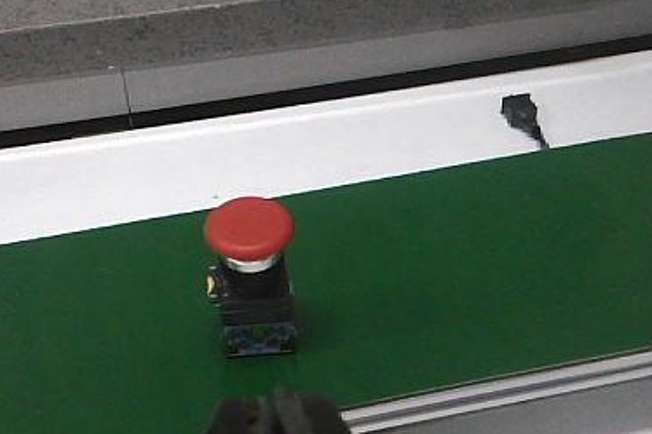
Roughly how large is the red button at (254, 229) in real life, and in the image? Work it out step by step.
Real size ≈ 3.6 cm
Edge pixels: (206, 229), (293, 229)
Size in pixels = 293 − 206 = 87 px
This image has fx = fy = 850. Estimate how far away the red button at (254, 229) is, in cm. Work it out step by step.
Depth = focal length × real size ÷ size in pixels = 850 × 3.6 ÷ 87 = 35.2 cm
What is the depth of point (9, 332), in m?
0.43
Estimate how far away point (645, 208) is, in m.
0.46
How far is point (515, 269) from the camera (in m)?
0.44
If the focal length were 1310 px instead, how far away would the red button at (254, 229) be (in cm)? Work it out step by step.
Depth = focal length × real size ÷ size in pixels = 1310 × 3.6 ÷ 87 = 54.2 cm
